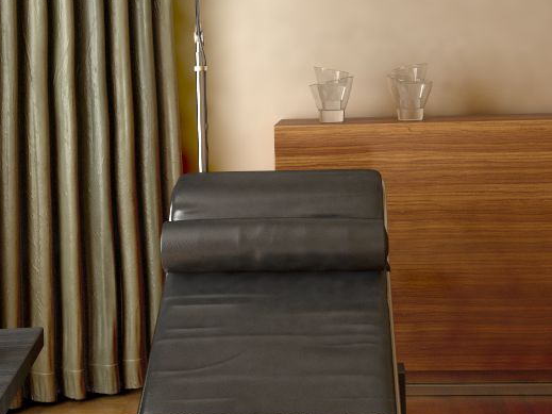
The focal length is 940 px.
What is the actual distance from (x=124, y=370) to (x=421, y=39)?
1571 millimetres

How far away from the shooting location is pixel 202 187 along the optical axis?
2547 millimetres

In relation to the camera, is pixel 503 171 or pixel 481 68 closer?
pixel 503 171

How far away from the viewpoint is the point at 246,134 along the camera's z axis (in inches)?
138

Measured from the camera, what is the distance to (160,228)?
327 centimetres

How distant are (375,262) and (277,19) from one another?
1.40 metres

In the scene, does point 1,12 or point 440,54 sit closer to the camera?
point 1,12

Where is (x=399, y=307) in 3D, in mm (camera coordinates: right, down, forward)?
(403, 323, 3122)

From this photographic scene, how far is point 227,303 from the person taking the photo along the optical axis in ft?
7.73

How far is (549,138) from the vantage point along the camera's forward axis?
3007 mm

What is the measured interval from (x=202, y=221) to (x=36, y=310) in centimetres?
99

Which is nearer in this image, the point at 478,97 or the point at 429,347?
the point at 429,347

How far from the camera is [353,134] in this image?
3.05 metres

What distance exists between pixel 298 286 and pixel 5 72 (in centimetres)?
122

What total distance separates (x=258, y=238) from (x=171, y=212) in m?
0.31

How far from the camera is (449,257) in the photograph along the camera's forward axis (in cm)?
309

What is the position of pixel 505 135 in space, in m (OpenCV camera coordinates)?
(0.74, -0.23, 3.01)

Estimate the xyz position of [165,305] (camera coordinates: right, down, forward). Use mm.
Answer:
(-273, 241, 2370)

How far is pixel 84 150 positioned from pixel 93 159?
0.14 ft

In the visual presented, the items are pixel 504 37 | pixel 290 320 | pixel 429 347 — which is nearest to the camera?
pixel 290 320

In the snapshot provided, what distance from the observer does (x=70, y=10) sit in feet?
9.86

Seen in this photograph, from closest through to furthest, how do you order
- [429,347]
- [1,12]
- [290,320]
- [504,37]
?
[290,320], [1,12], [429,347], [504,37]

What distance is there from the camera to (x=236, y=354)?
2.23 metres
